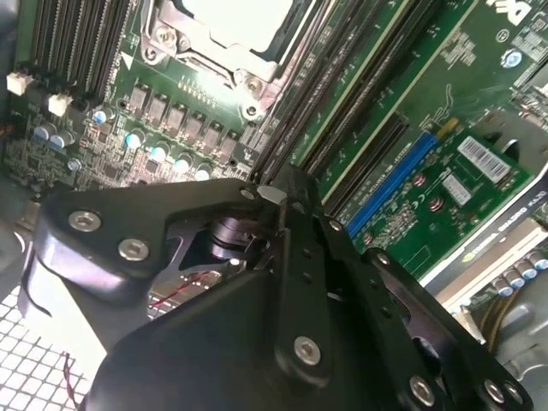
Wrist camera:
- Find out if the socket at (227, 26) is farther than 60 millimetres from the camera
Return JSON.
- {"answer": true}
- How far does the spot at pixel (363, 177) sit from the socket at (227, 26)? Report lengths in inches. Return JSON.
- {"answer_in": 4.1}
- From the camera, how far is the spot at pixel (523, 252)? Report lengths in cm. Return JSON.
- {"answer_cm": 19.1}
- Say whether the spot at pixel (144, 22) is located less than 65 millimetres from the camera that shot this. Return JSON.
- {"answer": false}
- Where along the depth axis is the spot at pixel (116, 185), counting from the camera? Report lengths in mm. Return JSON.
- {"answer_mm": 207}
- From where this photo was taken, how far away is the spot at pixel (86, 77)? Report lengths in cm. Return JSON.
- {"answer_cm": 17.2}
